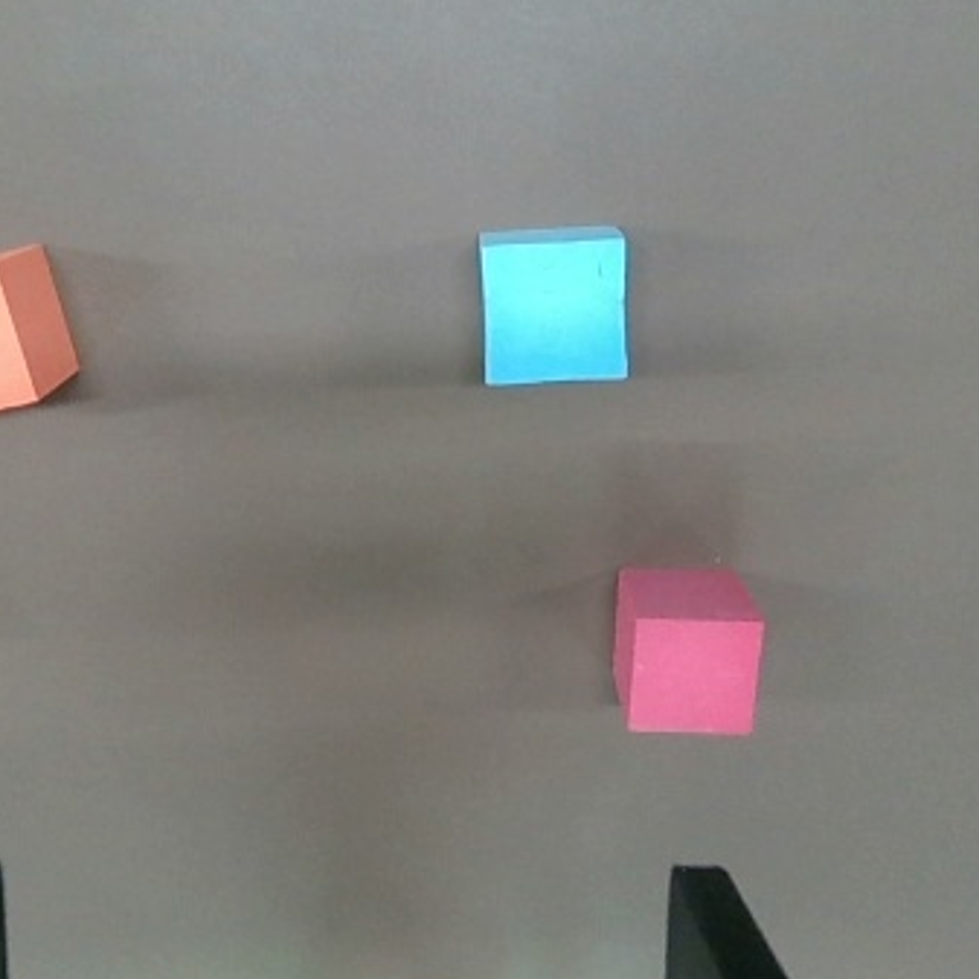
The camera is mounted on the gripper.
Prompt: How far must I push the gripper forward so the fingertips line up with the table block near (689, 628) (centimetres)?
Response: 35 cm

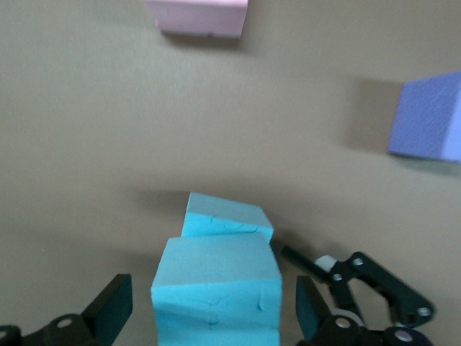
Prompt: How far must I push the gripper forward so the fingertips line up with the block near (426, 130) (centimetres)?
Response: 5 cm

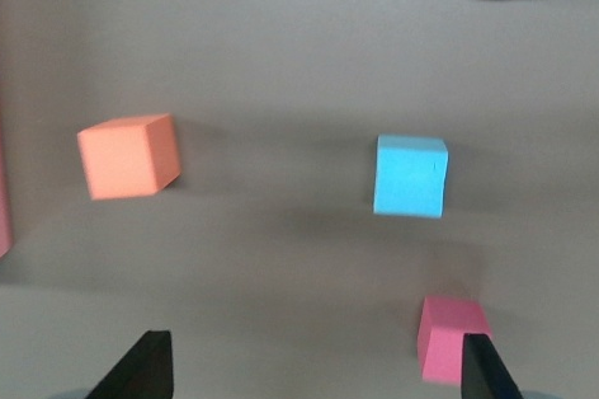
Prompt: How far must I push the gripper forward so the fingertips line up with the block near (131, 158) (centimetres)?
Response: 27 cm

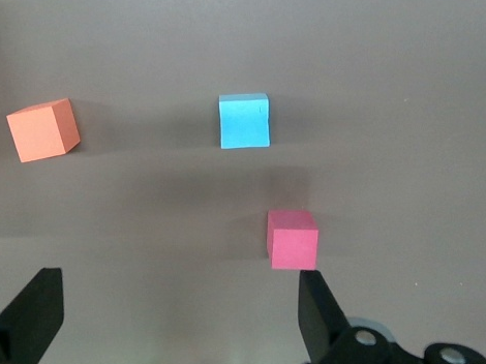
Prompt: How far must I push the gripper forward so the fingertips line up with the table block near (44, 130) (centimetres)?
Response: 33 cm

